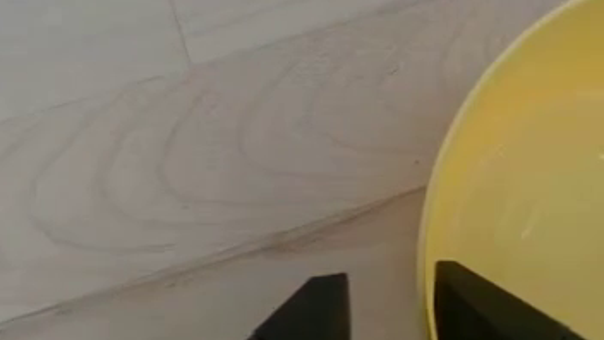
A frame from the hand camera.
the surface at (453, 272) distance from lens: 9.8 centimeters
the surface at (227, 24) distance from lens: 15.1 centimeters
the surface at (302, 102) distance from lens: 15.0 centimeters
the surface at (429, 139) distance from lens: 15.0 centimeters
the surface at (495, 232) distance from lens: 12.8 centimeters
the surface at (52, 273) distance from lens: 14.3 centimeters
